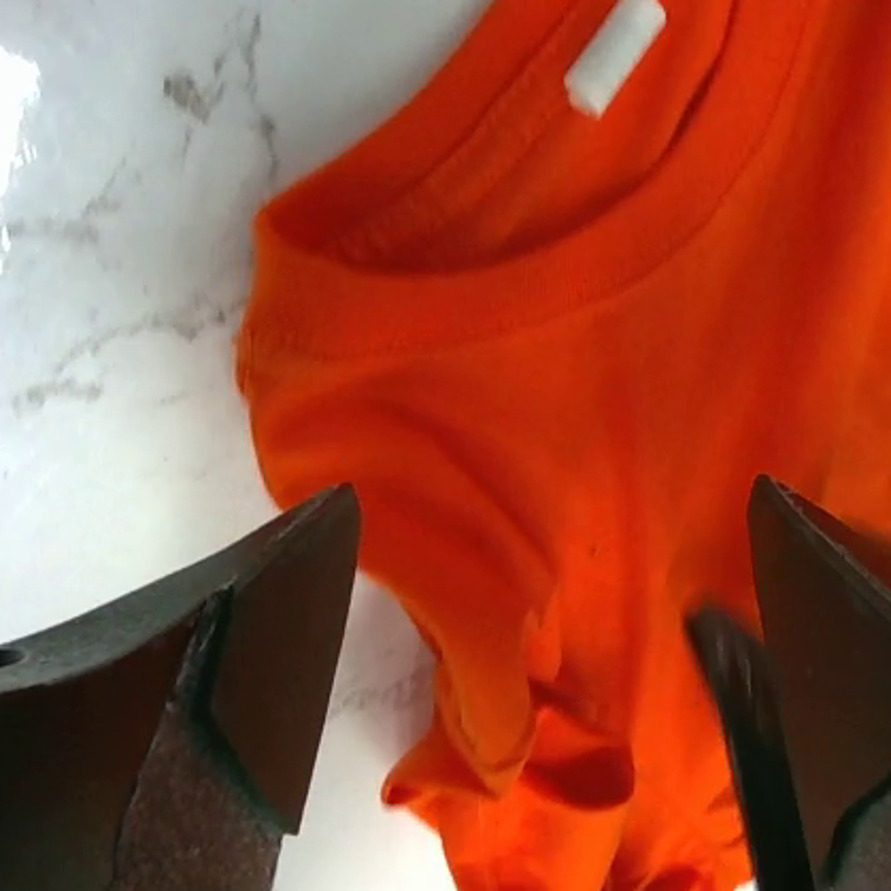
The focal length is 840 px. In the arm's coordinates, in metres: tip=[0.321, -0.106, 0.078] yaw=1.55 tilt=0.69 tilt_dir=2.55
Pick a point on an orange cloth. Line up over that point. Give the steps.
Orange cloth: at (879, 247)
Spot straight below the gripper: (448, 405)
Gap right in the picture ≈ 0.117 m
Gap up in the picture ≈ 0.033 m
Picture right, in the arm's axes = (cos(yaw), sin(yaw)) = (cos(1.55), sin(1.55)) = (0.021, 1.000)
Picture up, in the arm's axes = (-sin(yaw), cos(yaw)) = (-1.000, 0.021)
Move = gap right × picture right + gap up × picture up = 0.117 × (0.021, 1.000) + 0.033 × (-1.000, 0.021) = (-0.031, 0.118) m
New position = tip + move = (0.321, -0.106) + (-0.031, 0.118) = (0.290, 0.012) m
Length of the move = √((-0.031)² + 0.118²) = 0.122 m
Already lined up (within 0.02 m)? 0.122 ≥ 0.02, so no
